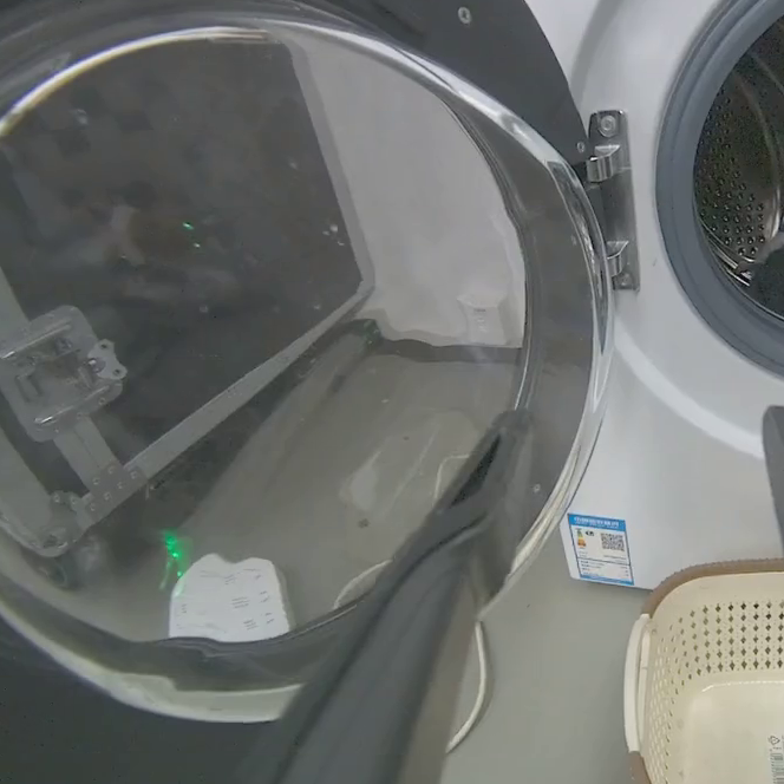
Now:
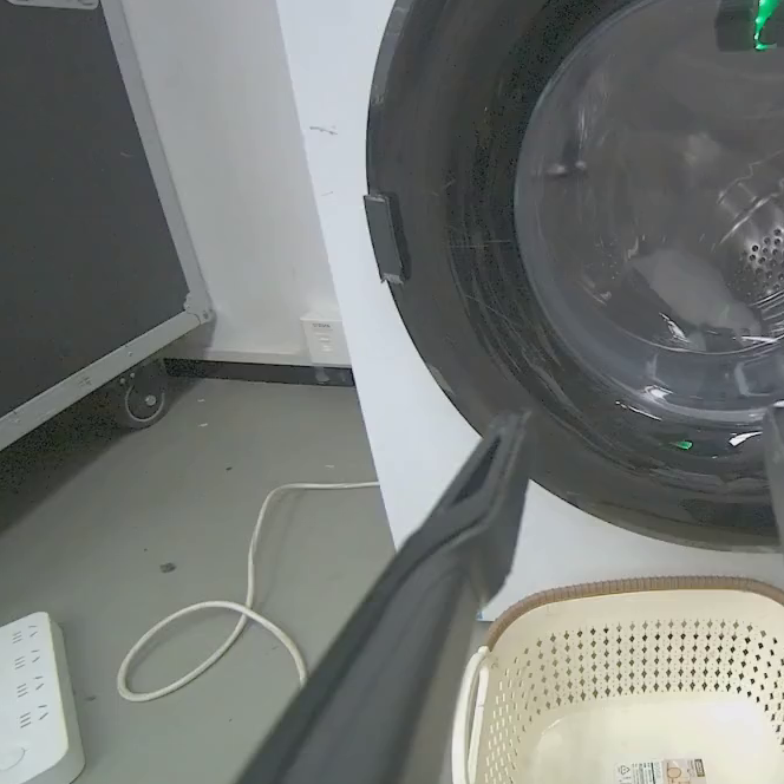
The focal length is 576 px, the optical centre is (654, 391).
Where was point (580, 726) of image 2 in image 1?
[730, 695]
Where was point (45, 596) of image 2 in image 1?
[267, 548]
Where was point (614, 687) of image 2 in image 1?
[763, 661]
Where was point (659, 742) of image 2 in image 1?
out of view
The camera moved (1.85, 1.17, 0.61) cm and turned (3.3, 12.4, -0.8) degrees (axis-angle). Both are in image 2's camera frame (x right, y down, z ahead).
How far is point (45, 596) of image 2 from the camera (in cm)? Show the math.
In image 1: (267, 548)
Lens distortion: too large to triangulate
Estimated depth ≈ 69.5 cm
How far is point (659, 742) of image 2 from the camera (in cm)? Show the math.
In image 1: out of view, so can't triangulate
Estimated depth ≈ 56.1 cm
